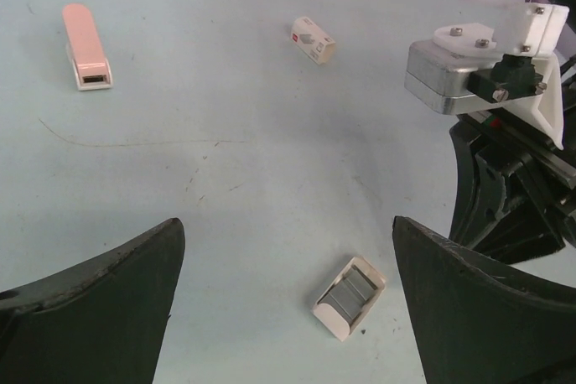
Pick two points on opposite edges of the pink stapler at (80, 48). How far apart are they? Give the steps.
Actual span ≈ 2.5 cm
Edge pixels: (68, 52), (99, 43)
Span in pixels = √((99 - 68)² + (52 - 43)²) = 32 px
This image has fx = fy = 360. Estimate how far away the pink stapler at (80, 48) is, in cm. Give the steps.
Distance = focal length · actual span / span in pixels = 360 · 2.5 / 32 = 28.1 cm
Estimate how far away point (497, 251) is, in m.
0.23
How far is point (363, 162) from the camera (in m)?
0.37
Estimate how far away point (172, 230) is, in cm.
13.4
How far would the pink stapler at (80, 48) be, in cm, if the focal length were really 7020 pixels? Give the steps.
Distance = focal length · actual span / span in pixels = 7020 · 2.5 / 32 = 548.4 cm
